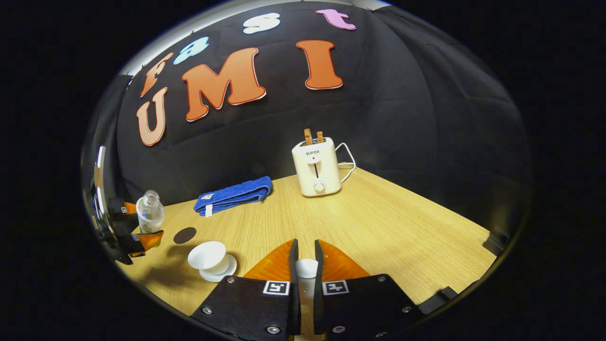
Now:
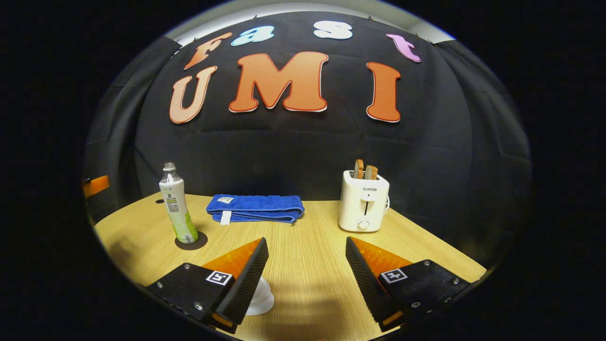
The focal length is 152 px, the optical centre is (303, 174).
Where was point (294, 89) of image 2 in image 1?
[234, 86]
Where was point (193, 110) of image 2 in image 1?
[159, 130]
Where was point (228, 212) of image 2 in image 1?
[209, 205]
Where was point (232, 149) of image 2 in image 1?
[200, 152]
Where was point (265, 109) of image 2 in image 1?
[215, 110]
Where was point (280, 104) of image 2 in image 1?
[226, 102]
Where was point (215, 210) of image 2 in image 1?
[199, 207]
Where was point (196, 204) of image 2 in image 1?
[188, 208]
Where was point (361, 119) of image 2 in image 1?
[302, 93]
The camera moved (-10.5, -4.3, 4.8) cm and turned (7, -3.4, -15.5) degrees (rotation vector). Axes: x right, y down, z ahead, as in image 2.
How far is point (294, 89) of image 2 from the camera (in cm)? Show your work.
Match in image 1: (234, 86)
Lens distortion: too large to triangulate
Depth by eye ≈ 47.9 cm
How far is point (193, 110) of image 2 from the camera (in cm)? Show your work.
Match in image 1: (159, 130)
Lens distortion: too large to triangulate
Depth by eye ≈ 46.5 cm
